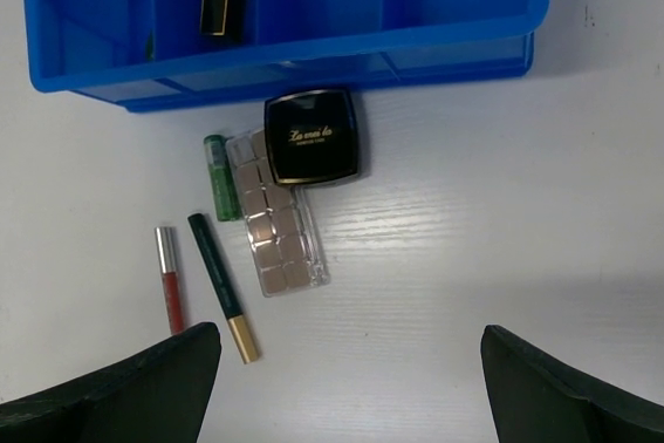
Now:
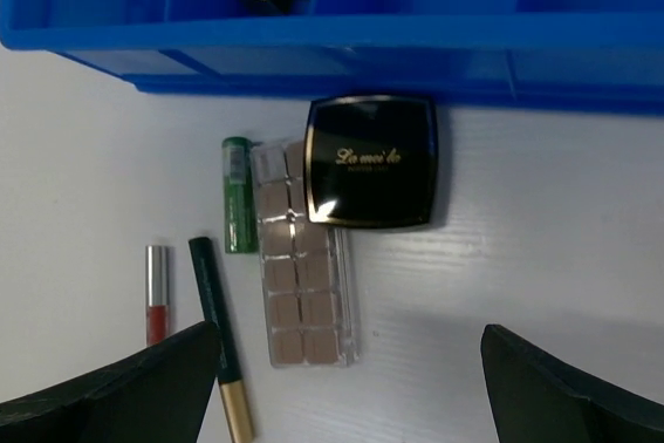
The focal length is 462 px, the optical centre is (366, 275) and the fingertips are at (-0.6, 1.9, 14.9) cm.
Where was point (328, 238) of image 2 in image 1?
[291, 197]
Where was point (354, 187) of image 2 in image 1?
[303, 156]
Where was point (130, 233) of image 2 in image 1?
[139, 222]
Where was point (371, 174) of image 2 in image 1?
[313, 144]
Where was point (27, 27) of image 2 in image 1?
[53, 75]
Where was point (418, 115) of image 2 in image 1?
[339, 101]
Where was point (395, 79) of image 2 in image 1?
[320, 78]
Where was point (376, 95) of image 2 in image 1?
[309, 91]
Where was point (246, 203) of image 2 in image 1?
[228, 181]
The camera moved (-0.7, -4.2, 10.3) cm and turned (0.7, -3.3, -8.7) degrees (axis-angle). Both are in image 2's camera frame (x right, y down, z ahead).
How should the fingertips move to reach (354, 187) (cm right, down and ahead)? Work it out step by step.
Same point in image 1: (303, 156)
Lens distortion: small
With the camera's turn undone = (303, 156) rotated by (-0.7, 3.3, 8.7) degrees = (348, 156)
Disparity in y = 156 - 187 = -31 px
Pixels from centre = 156 - 275 = -119 px
Depth = (focal length × move down - pixels from centre × move ahead) / disparity = (462 × (-4.2) - (-119) × 10.3) / (-31) = (-1940.4 - (-1225.7)) / (-31) = -714.7 / (-31) = 23.1 cm
Right of the camera = (x - centre x) × depth / focal length = (354 - 366) × 23.1 / 462 = -0.6 cm
Down from the camera = (y - centre y) × depth / focal length = (187 - 275) × 23.1 / 462 = -4.4 cm
From the fingertips = (right, down, depth) - fingertips = (-0.6, -4.4, 23.1) - (-0.6, 1.9, 14.9) = (0.0, -6.3, 8.2) cm
If I closed now, would that point be between the fingertips? no
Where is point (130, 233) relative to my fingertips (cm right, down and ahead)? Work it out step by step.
Same point in image 1: (139, 222)
Lens distortion: small
With the camera's turn undone = (139, 222) rotated by (-0.7, 3.3, 8.7) degrees = (181, 198)
Disparity in x = 181 - 130 = 51 px
Pixels from centre = 181 - 366 = -185 px
Depth = (focal length × move right - pixels from centre × move ahead) / disparity = (462 × (-0.7) - (-185) × 10.3) / 51 = (-323.4 - (-1905.5)) / 51 = 1582.1 / 51 = 31.0 cm
Right of the camera ≈ -16.0 cm
Down from the camera ≈ -2.8 cm
From the fingertips = (right, down, depth) - fingertips = (-16.0, -2.8, 31.0) - (-0.6, 1.9, 14.9) = (-15.4, -4.7, 16.1) cm
If I closed now, would that point be between the fingertips? no
